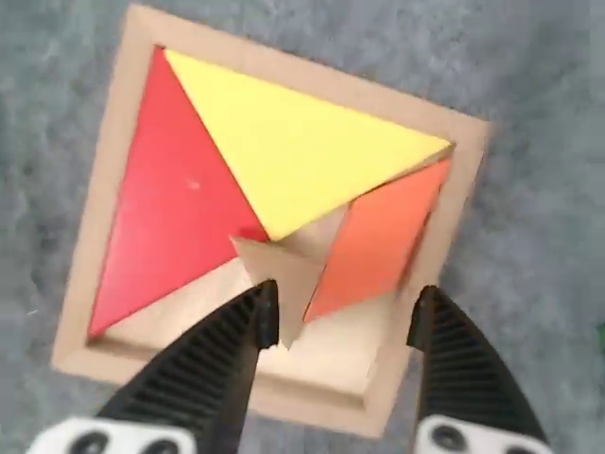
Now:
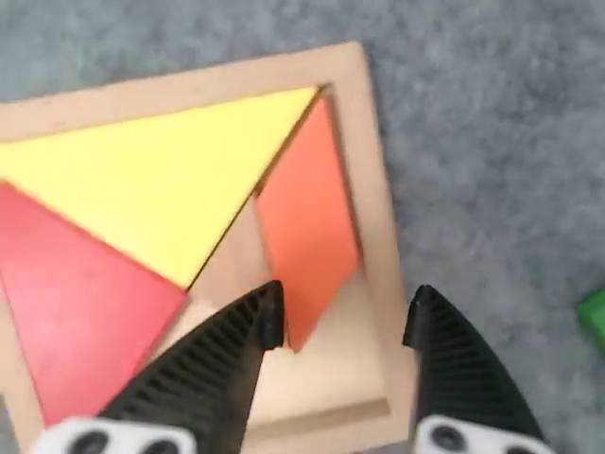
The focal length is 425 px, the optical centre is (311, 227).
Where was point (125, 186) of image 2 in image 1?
[284, 146]
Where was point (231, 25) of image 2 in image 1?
[394, 35]
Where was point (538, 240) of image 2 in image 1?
[587, 268]
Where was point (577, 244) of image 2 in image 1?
out of view
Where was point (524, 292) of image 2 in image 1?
[567, 308]
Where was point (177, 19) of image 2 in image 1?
[353, 19]
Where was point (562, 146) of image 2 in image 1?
out of view
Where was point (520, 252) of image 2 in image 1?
[572, 274]
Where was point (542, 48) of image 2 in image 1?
out of view
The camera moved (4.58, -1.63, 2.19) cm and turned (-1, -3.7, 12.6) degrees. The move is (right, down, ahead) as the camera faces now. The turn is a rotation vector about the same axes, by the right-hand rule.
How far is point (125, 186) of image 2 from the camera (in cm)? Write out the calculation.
Same point in image 1: (284, 146)
Lens distortion: small
With the camera's turn undone = (284, 146) rotated by (1, 3.7, -12.6) degrees = (293, 143)
Disparity in x = 293 - 125 = 168 px
Pixels from centre = 293 - 311 = -18 px
Depth = (focal length * move right - pixels from centre * move ahead) / disparity = (425 * 4.58 - (-18) * 2.19) / 168 = (1946.5 - (-39.42)) / 168 = 1985.92 / 168 = 11.8 cm
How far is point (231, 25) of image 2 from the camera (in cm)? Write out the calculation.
Same point in image 1: (394, 35)
Lens distortion: small
With the camera's turn undone = (394, 35) rotated by (1, 3.7, -12.6) degrees = (378, 7)
Disparity in x = 378 - 231 = 147 px
Pixels from centre = 378 - 311 = 67 px
Depth = (focal length * move right - pixels from centre * move ahead) / disparity = (425 * 4.58 - 67 * 2.19) / 147 = (1946.5 - 146.73) / 147 = 1799.77 / 147 = 12.2 cm
